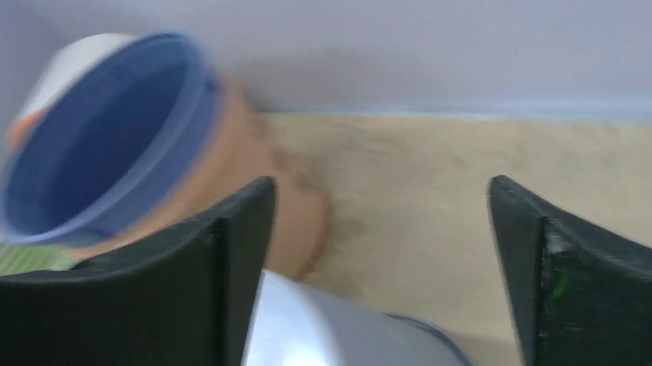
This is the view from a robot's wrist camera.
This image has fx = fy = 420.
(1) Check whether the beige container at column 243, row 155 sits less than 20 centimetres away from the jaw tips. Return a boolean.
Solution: False
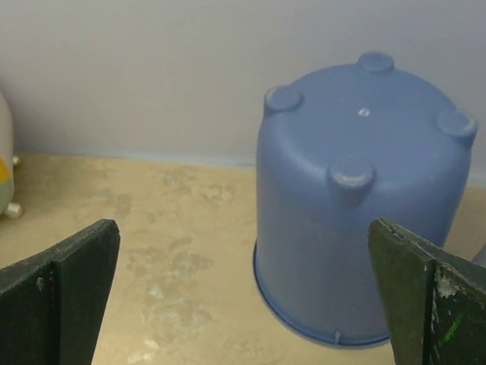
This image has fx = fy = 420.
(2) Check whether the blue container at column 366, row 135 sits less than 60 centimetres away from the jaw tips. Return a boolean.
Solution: True
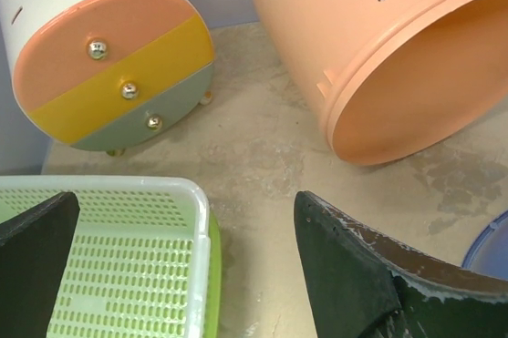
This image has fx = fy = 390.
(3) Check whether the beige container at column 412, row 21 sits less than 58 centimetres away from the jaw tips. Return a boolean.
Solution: True
